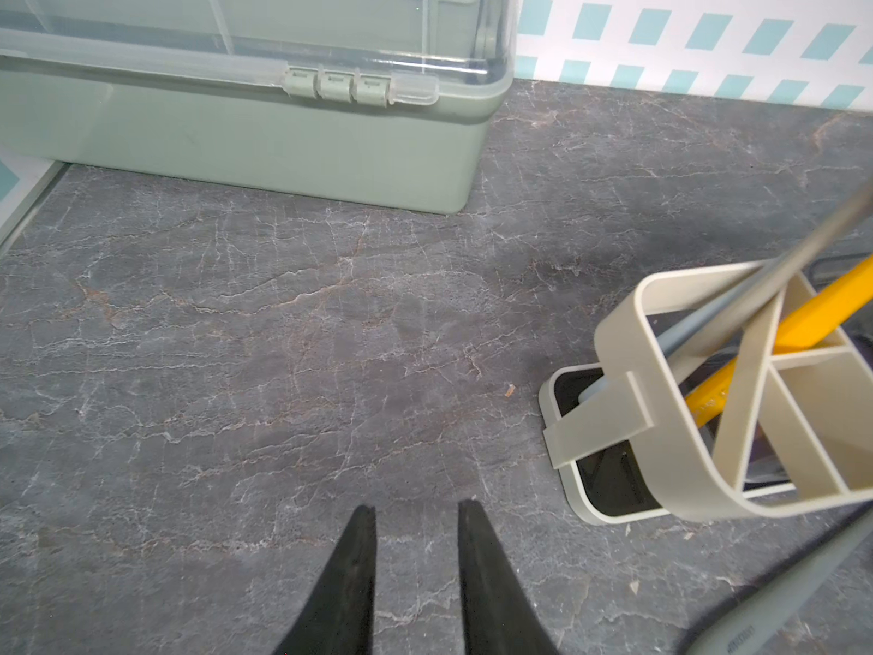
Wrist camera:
lateral move to align with the grey toothbrush at pixel (x=753, y=621) - right 0.165 metres
